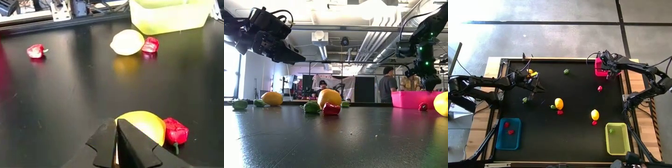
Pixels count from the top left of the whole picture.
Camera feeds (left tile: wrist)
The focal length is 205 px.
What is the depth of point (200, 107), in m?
0.309
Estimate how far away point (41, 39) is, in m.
0.537
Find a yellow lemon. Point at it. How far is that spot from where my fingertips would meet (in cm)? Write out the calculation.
Where the fingertips would meet: at (117, 129), depth ≈ 11.0 cm
Yellow lemon: at (143, 124), depth ≈ 22.2 cm
Ahead = object depth - fingertip depth = 22.2 - 11.0 = 11.2 cm
Right of the fingertips ≈ 3.9 cm
Down from the fingertips ≈ 1.5 cm
Total distance = sqrt(ahead^2 + right^2 + down^2) = sqrt(11.2^2 + 3.9^2 + 1.5^2) = 12.0 cm
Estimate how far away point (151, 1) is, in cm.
58.4
